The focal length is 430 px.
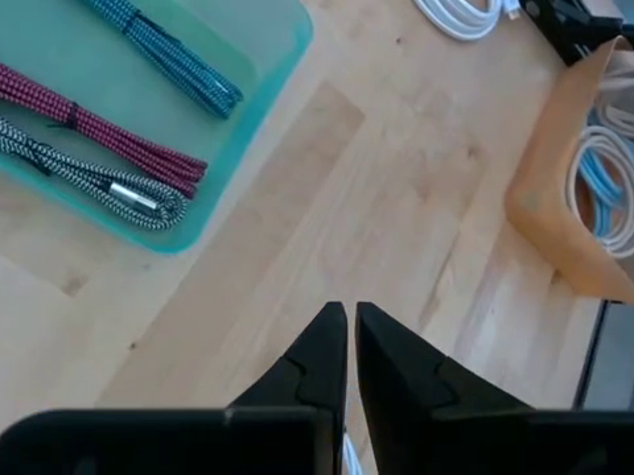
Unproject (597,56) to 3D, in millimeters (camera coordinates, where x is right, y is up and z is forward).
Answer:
(325, 210, 498)

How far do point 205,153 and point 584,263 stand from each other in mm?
395

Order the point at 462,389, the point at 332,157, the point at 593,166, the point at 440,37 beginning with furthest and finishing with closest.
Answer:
the point at 593,166, the point at 440,37, the point at 332,157, the point at 462,389

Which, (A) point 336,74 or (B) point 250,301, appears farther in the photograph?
(A) point 336,74

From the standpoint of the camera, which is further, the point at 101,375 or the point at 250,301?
the point at 250,301

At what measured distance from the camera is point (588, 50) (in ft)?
1.731

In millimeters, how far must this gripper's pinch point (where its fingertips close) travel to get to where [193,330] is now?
200

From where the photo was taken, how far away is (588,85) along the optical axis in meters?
0.466

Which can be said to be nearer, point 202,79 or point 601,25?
point 202,79

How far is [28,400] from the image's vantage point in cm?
23.3

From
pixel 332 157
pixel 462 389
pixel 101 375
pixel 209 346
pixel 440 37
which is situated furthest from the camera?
pixel 440 37

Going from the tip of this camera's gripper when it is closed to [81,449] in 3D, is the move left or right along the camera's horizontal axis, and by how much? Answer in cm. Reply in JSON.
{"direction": "left", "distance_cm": 2.8}

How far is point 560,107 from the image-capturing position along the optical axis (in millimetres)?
481

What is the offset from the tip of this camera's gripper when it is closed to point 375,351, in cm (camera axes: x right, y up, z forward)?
(0.3, -0.2, -2.7)

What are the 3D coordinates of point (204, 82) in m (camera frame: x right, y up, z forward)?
(-0.077, 0.105, 0.288)

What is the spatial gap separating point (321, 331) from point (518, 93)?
504 millimetres

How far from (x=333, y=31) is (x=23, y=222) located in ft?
0.938

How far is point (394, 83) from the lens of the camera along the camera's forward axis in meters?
0.402

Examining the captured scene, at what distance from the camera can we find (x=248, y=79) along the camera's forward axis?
325mm

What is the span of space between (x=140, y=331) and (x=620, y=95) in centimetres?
60.5

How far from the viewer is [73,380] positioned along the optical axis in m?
0.245

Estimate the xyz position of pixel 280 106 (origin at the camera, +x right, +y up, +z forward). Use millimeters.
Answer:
(-29, 104, 339)

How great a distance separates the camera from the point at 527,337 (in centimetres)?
44.7

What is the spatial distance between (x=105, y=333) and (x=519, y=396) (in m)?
0.389

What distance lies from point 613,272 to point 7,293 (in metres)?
0.513

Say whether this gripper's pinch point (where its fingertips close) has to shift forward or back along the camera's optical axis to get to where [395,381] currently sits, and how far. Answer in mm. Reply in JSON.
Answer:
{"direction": "back", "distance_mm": 38}

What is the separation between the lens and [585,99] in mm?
452
